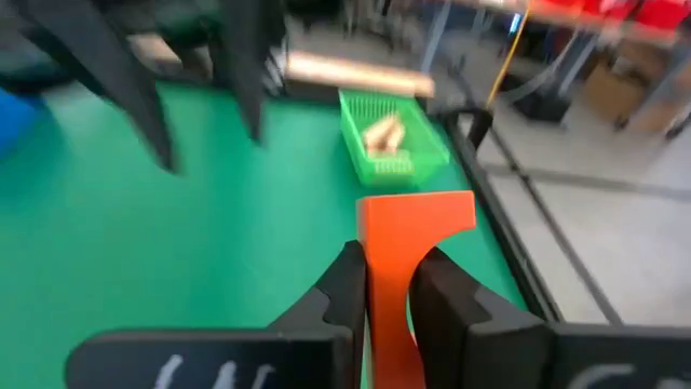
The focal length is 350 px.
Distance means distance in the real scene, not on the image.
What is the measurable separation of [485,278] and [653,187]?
8.383 ft

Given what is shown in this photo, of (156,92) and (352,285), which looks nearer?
(352,285)

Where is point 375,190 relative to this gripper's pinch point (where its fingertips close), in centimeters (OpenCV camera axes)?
(2.5, -2.7, 32.9)

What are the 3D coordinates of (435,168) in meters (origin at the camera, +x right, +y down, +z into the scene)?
(0.109, -0.036, 0.425)

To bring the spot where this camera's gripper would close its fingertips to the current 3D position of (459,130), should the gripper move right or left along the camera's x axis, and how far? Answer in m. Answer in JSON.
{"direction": "right", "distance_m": 0.172}

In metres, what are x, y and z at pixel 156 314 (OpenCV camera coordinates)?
(-0.155, 0.095, 0.280)

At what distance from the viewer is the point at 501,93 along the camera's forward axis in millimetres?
2681

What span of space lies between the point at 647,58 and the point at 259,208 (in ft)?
10.89

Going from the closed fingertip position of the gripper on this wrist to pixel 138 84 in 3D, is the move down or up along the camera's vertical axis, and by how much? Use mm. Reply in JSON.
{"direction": "up", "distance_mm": 68}

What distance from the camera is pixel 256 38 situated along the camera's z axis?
0.526ft

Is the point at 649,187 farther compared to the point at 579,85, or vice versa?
the point at 579,85

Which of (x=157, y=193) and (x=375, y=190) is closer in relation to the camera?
(x=157, y=193)

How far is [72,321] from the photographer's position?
26.4 cm

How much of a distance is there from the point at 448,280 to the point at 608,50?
12.189 feet

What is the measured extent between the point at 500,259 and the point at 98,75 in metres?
0.40

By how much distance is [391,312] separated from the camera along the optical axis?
90 mm

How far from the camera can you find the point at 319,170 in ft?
1.46

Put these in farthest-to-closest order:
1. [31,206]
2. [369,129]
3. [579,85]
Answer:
[579,85]
[369,129]
[31,206]

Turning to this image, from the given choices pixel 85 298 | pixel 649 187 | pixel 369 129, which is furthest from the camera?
pixel 649 187

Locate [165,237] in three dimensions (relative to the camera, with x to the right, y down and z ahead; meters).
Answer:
(-0.174, 0.038, 0.333)

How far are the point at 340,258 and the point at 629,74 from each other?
351.2 cm

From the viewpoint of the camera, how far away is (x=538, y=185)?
1962 millimetres

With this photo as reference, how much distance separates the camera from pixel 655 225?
6.262ft

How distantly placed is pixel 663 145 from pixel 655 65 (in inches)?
24.47

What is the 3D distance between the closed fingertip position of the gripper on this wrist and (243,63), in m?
0.11

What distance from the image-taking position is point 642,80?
8.405 ft

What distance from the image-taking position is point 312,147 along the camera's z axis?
479 millimetres
